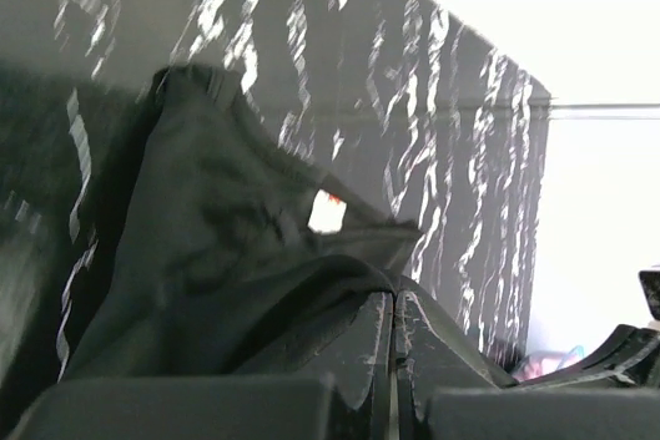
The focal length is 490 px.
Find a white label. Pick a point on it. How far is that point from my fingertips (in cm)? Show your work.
Where the fingertips would meet: pixel (394, 302), depth ~ 14.9 cm
White label: pixel (328, 210), depth ~ 31.2 cm
Forward = object depth - fingertip depth = 31.2 - 14.9 = 16.3 cm
Right of the fingertips ~ -4.4 cm
Down from the fingertips ~ -3.8 cm
Distance = sqrt(forward**2 + right**2 + down**2) = sqrt(16.3**2 + (-4.4)**2 + (-3.8)**2) = 17.3 cm
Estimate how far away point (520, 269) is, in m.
0.692
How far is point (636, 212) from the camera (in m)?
0.746
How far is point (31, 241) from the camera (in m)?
0.175
